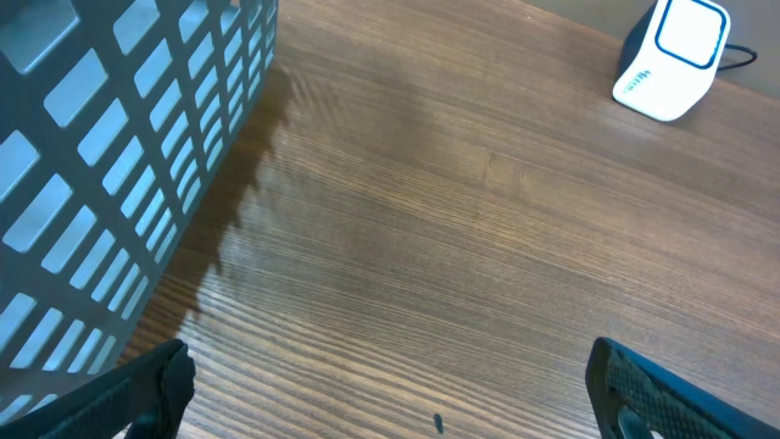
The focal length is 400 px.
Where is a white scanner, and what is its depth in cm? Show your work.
Position in the image: (675, 42)
Opposite edges: (625, 41), (715, 71)
Span in the image = sqrt((715 - 625)^2 + (71 - 41)^2) = 95 px
Actual span ≈ 10.7 cm
Distance = focal length * actual span / span in the image = 400 * 10.7 / 95 = 45.1 cm
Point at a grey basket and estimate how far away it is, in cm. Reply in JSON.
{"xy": [131, 83], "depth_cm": 15.0}
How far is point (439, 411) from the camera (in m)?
0.282
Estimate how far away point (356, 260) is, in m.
0.322
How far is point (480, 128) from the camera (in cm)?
41.6
